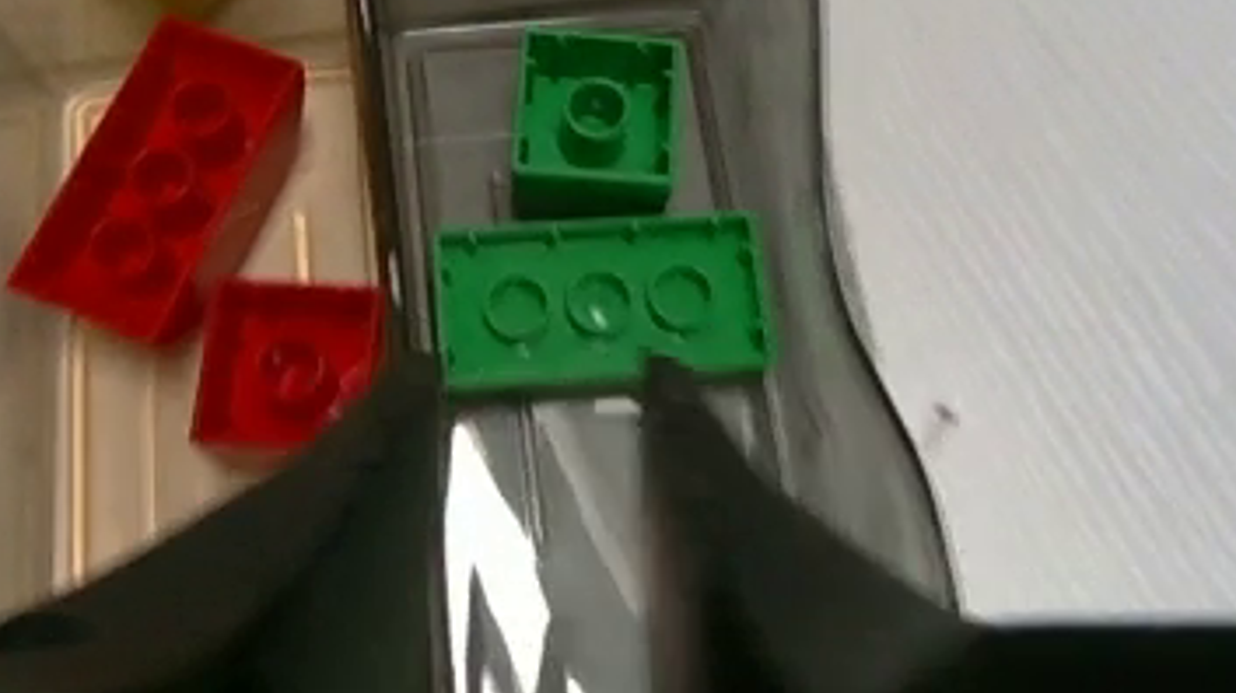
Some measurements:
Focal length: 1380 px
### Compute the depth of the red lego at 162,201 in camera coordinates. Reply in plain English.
It's 26.8 centimeters away.

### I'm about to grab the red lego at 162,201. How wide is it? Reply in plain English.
Roughly 3.6 centimeters.

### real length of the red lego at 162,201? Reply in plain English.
Approximately 6.3 centimeters.

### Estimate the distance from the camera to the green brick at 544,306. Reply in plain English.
26.7 centimeters.

